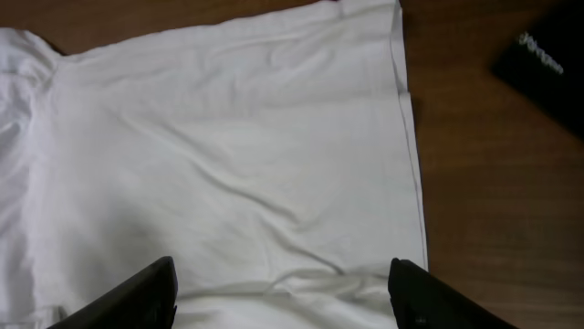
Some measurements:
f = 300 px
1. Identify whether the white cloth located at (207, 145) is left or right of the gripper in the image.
Left
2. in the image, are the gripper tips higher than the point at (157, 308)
Yes
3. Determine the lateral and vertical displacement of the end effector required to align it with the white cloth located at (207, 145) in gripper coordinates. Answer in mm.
98 mm to the left, 55 mm down
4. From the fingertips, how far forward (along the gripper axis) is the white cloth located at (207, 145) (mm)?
254 mm
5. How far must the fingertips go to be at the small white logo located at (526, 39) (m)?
0.305 m
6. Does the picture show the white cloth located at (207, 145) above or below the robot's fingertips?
Above
